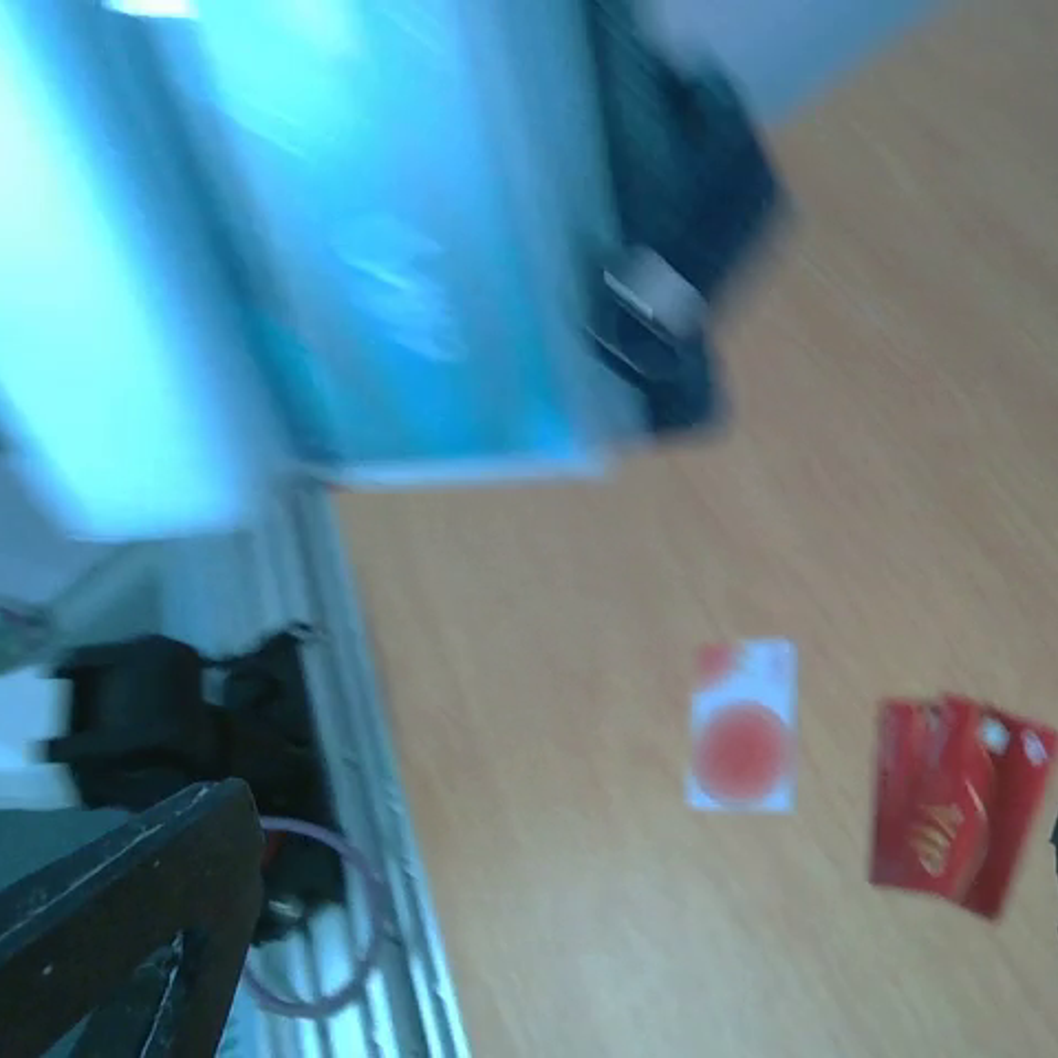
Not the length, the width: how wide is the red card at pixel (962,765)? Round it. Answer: 7 centimetres.
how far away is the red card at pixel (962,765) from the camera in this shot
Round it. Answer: 39 centimetres.
